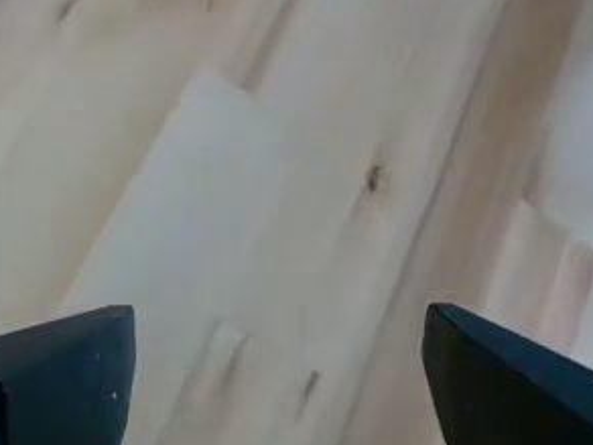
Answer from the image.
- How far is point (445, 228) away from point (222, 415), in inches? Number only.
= 4.2
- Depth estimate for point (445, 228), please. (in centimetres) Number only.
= 24.7
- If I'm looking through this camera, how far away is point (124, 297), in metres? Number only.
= 0.191
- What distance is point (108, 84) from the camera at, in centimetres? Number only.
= 20.1
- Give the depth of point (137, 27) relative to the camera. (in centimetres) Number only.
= 20.9
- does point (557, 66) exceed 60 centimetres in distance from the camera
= No
